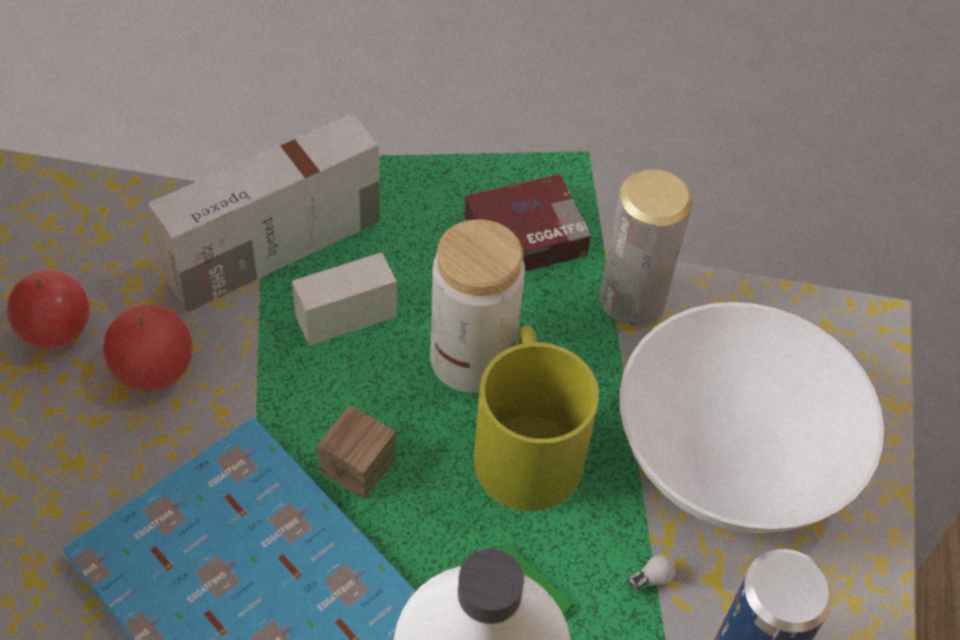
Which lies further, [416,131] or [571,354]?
[416,131]

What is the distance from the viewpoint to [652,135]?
2.213 metres

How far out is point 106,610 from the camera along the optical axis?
921 mm

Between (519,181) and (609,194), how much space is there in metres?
0.992

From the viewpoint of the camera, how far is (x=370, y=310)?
41.37 inches

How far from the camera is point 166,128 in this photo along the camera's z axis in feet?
7.125

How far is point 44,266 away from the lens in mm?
1085

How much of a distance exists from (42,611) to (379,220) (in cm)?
40.8

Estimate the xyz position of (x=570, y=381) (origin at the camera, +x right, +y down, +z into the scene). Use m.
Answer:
(0.064, 0.044, 0.964)

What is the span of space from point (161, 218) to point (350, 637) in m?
0.336

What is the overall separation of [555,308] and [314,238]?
0.661 ft

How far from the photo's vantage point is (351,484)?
3.191 feet

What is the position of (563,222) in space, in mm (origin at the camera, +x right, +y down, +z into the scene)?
(68, -79, 1100)

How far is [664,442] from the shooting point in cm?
100.8

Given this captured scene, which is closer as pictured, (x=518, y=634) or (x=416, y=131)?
(x=518, y=634)

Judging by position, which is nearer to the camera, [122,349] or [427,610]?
[427,610]

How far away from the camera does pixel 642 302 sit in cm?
104.8
